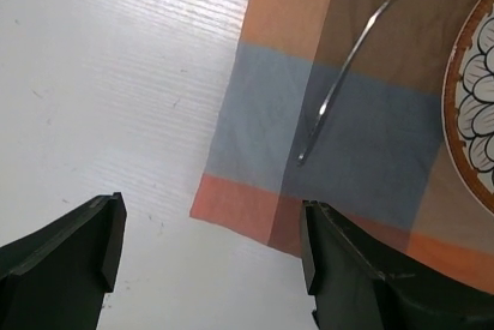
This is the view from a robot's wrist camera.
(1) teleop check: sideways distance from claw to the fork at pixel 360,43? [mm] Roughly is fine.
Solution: right 94
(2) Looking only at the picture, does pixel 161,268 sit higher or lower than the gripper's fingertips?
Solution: lower
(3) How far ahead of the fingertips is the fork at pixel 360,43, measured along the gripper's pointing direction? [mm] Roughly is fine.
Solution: 180
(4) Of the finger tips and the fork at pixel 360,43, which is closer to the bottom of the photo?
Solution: the finger tips
